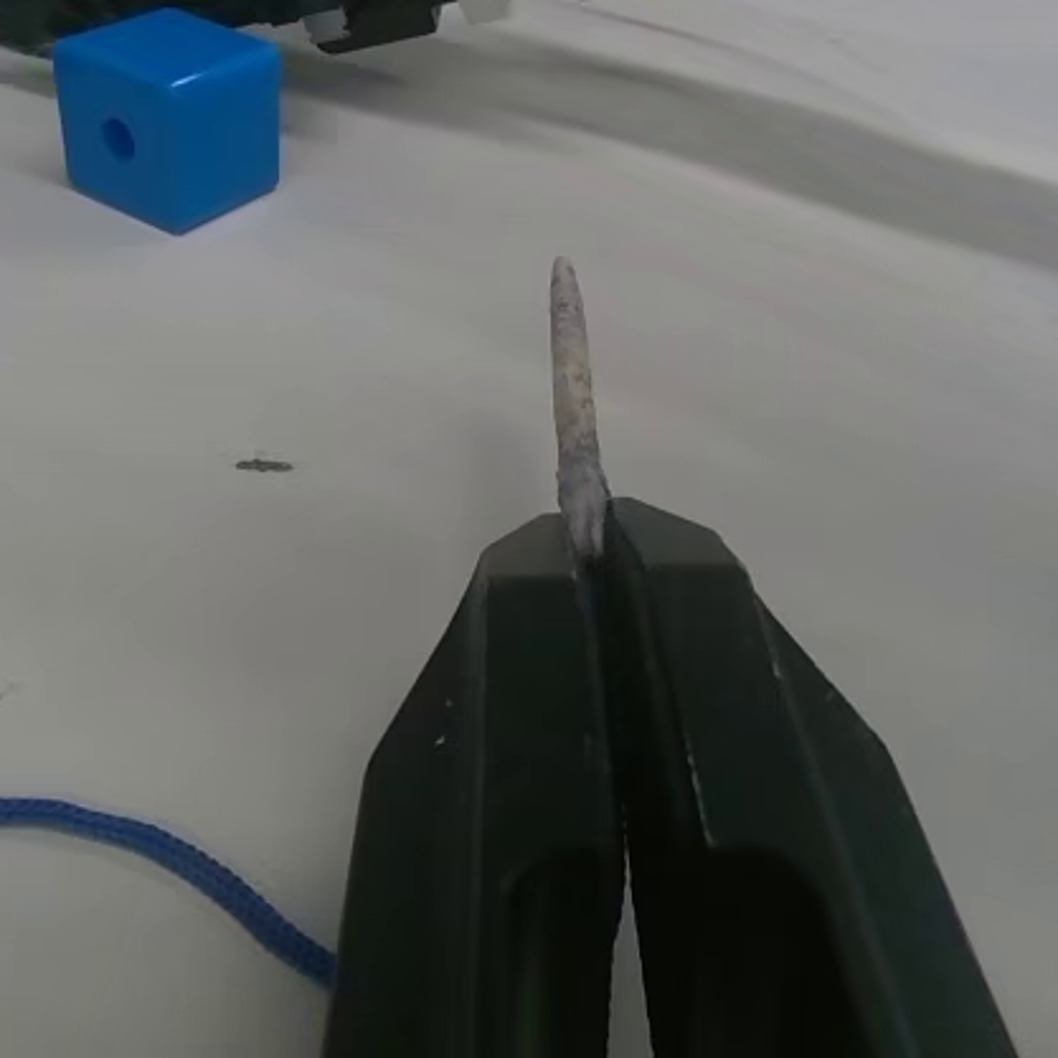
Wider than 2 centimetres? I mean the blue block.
Yes

